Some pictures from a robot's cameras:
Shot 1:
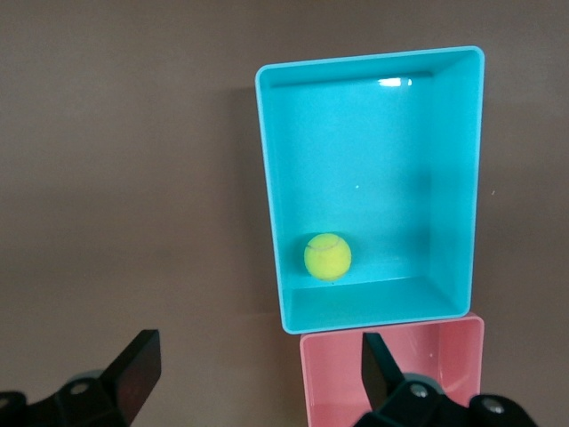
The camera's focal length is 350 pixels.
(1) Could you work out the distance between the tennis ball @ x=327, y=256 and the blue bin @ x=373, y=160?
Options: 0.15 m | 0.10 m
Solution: 0.15 m
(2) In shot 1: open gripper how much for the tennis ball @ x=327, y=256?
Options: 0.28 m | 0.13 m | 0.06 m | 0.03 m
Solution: 0.06 m
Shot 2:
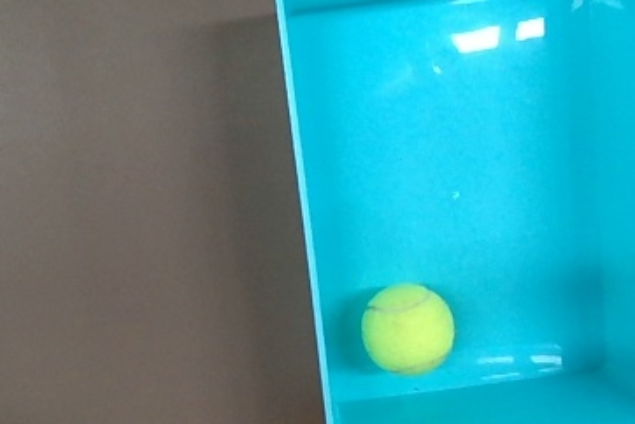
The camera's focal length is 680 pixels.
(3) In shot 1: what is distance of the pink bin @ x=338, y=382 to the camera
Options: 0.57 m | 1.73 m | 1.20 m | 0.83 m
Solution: 0.57 m
